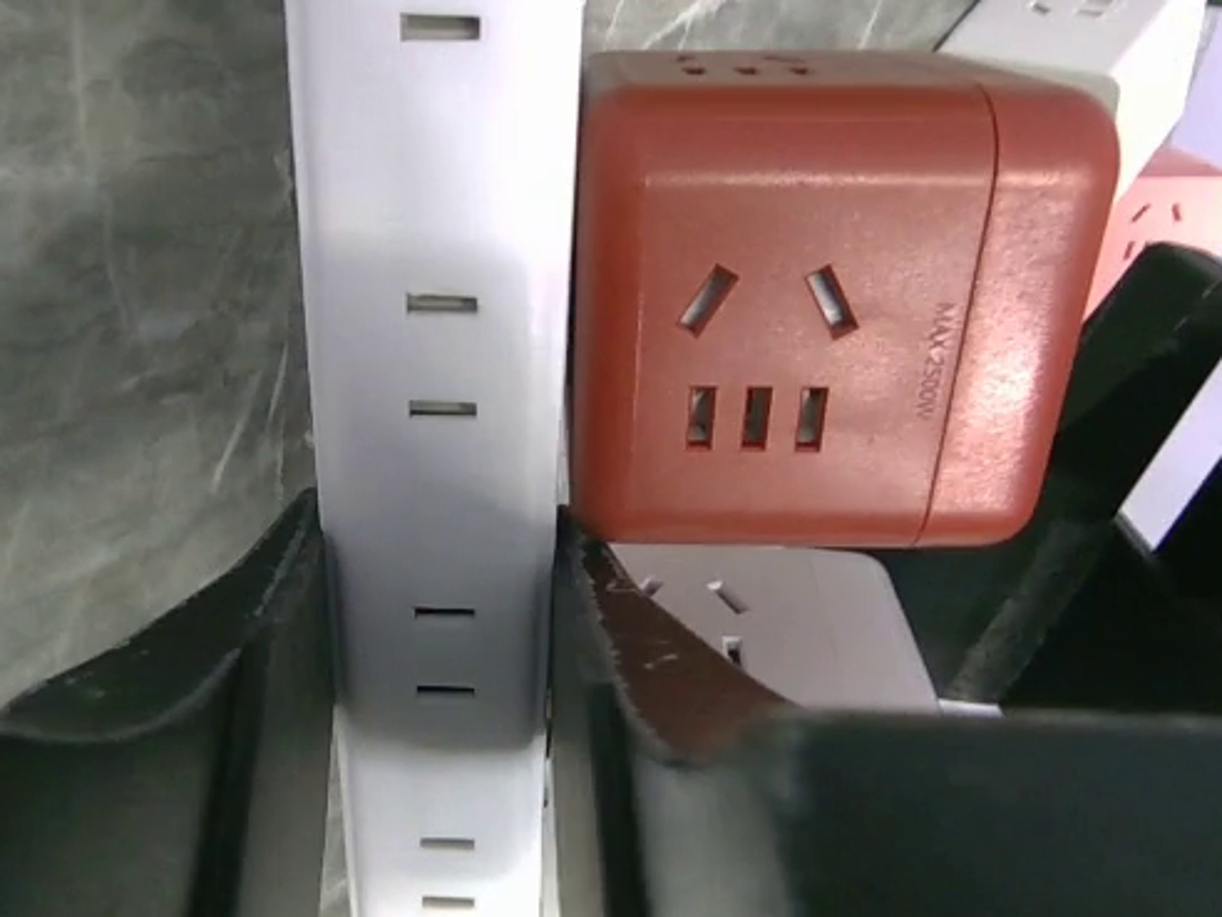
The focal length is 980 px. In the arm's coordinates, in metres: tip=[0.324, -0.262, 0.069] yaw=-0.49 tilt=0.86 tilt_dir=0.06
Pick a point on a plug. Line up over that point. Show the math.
Plug: pixel (835, 249)
Going straight down, the gripper lands at: (254, 399)
Error right in the picture ≈ 0.016 m
Error up in the picture ≈ 0.051 m
Picture right, in the arm's axes = (cos(yaw), sin(yaw)) = (cos(-0.49), sin(-0.49)) = (0.882, -0.471)
Picture up, in the arm's axes = (-sin(yaw), cos(yaw)) = (0.471, 0.882)
Move = error right · picture right + error up · picture up = 0.016 · (0.882, -0.471) + 0.051 · (0.471, 0.882) = (0.038, 0.037) m
New position = tip + move = (0.324, -0.262) + (0.038, 0.037) = (0.362, -0.225) m
Length of the move = √(0.038² + 0.037²) = 0.053 m
Lined up to begin with (within 0.02 m)? 0.053 ≥ 0.02, so no
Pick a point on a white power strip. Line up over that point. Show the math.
White power strip: pixel (1101, 26)
Going straight down, the gripper lands at: (254, 399)
Error right in the picture ≈ 0.266 m
Error up in the picture ≈ 0.054 m
Picture right, in the arm's axes = (cos(yaw), sin(yaw)) = (cos(-0.49), sin(-0.49)) = (0.882, -0.471)
Picture up, in the arm's axes = (-sin(yaw), cos(yaw)) = (0.471, 0.882)
Move = error right · picture right + error up · picture up = 0.266 · (0.882, -0.471) + 0.054 · (0.471, 0.882) = (0.260, -0.078) m
New position = tip + move = (0.324, -0.262) + (0.260, -0.078) = (0.584, -0.340) m
Length of the move = √(0.260² + (-0.078)²) = 0.271 m
Lined up to begin with (within 0.02 m)? 0.271 ≥ 0.02, so no
